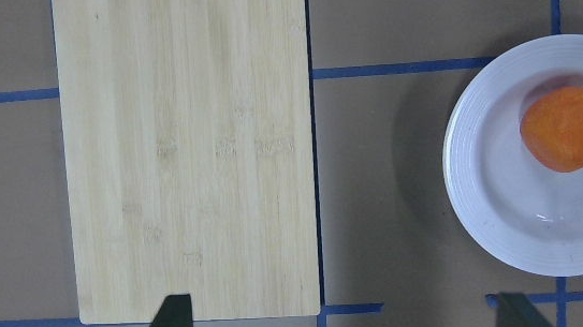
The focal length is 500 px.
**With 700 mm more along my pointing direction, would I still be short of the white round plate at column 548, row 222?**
no

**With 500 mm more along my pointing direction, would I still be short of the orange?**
no

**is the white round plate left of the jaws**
no

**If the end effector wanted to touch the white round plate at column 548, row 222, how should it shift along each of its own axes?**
right by 222 mm, down by 69 mm, forward by 314 mm

